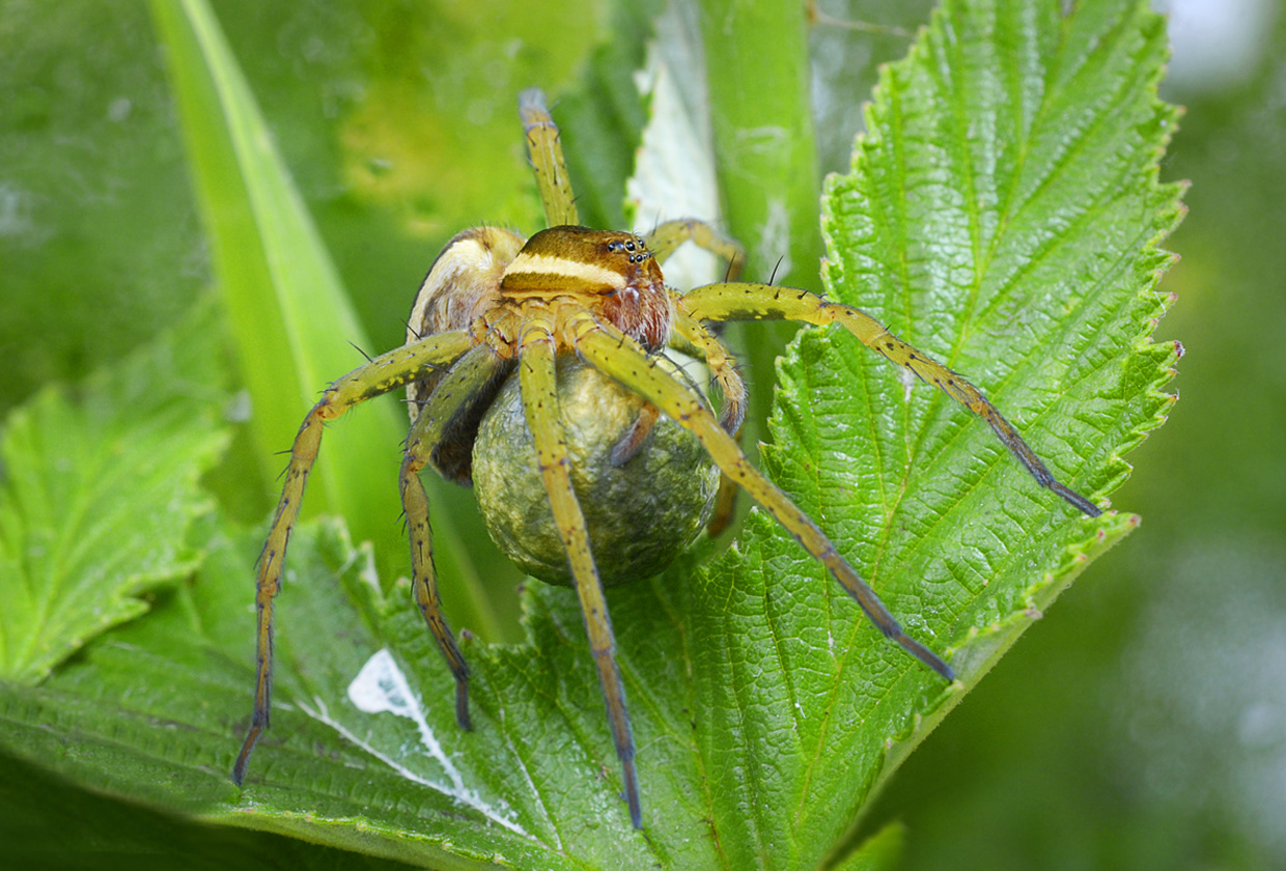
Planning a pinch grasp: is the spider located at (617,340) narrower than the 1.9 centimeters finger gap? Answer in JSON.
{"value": false}
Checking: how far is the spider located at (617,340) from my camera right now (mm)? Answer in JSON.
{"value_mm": 47}
